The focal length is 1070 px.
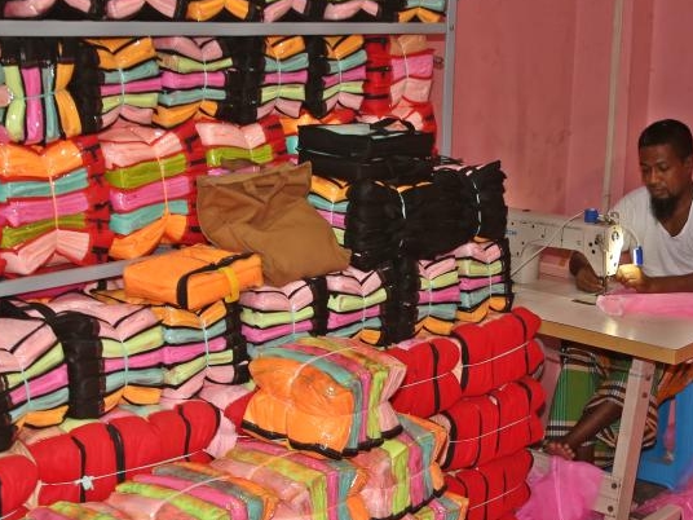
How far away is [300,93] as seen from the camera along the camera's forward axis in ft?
11.9

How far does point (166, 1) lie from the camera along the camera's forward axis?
3.08 metres

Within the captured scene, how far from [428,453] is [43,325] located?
118cm

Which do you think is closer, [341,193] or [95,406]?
[95,406]

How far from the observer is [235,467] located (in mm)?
2850

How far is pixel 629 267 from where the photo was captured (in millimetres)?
4435

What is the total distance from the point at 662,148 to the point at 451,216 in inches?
65.5

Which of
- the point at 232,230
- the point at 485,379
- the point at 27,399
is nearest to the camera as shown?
the point at 27,399

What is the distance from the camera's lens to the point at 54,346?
2.73 metres

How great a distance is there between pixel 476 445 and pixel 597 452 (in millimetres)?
1078

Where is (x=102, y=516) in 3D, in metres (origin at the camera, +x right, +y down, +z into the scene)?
(-0.57, 0.60, 2.49)

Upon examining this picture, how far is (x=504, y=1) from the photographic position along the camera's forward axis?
516 centimetres

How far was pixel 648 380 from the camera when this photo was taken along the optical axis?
167 inches

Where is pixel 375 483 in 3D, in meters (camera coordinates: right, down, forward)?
(0.08, 0.62, 2.99)

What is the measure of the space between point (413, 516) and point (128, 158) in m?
1.34

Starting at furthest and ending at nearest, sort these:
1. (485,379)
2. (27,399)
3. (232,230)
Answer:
(485,379) > (232,230) > (27,399)

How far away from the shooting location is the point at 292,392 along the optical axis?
9.70 feet

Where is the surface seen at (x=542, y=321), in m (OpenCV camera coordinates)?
(0.76, 0.24, 4.18)

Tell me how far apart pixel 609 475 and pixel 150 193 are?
2258mm

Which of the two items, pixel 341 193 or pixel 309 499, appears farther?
pixel 341 193

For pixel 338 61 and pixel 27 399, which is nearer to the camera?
pixel 27 399

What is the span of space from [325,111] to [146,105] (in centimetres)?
78

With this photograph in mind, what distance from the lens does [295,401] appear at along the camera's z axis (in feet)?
9.70
